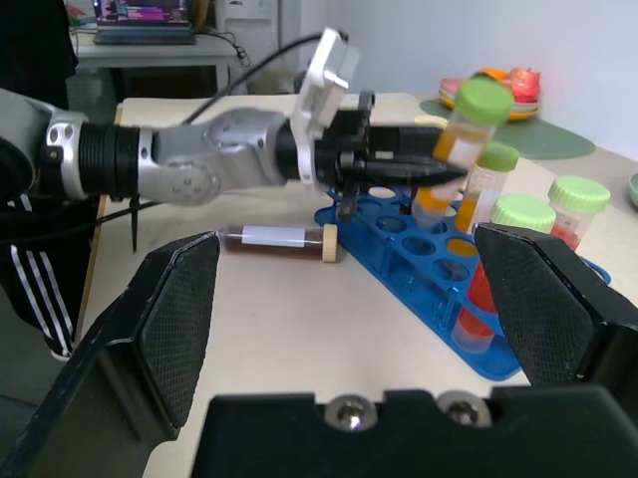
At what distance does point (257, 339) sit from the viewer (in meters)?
0.293

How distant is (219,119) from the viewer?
304mm

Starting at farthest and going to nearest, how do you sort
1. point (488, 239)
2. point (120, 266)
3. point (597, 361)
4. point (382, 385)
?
point (120, 266), point (382, 385), point (488, 239), point (597, 361)

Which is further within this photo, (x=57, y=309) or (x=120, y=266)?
(x=57, y=309)

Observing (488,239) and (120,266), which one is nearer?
(488,239)

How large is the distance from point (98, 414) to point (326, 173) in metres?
0.261

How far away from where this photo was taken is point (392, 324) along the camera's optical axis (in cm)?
31.5

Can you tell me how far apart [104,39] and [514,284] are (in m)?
1.438

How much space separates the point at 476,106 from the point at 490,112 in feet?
0.036

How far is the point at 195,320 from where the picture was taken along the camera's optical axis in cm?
8.2

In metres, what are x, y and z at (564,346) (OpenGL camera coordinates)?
(0.045, -0.019, -0.068)

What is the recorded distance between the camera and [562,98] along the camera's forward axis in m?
0.747

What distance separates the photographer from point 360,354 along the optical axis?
0.946ft

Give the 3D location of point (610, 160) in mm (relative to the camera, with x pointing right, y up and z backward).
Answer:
(503, 132, -651)

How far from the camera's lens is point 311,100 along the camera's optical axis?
0.262 metres

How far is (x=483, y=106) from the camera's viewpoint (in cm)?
26.5

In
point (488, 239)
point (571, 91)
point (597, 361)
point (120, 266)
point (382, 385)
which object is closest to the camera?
point (597, 361)

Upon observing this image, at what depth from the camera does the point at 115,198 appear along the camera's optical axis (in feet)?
1.045

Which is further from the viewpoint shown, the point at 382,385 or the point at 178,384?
the point at 382,385

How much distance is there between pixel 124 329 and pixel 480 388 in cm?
26.7

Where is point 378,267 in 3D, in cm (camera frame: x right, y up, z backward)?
(5.8, -2.6, -35.0)

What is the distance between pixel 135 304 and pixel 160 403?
0.061ft

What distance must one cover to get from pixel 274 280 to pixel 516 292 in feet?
0.898
